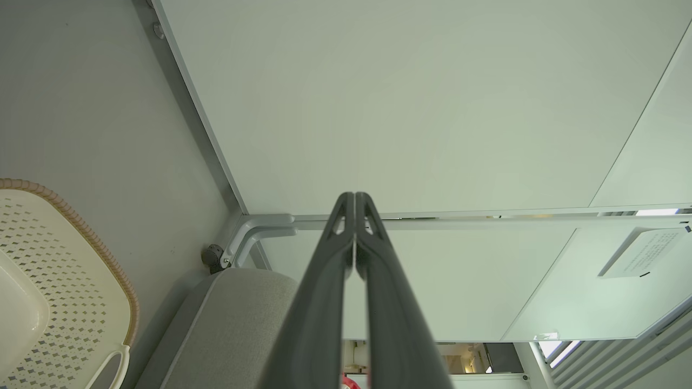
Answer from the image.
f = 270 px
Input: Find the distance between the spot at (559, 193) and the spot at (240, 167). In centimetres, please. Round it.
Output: ~98 centimetres
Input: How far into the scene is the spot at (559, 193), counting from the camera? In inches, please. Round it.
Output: ~32 inches
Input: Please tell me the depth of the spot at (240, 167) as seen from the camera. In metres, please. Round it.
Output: ~0.80 metres
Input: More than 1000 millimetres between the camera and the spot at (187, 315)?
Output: no
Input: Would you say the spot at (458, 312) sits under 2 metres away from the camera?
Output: yes
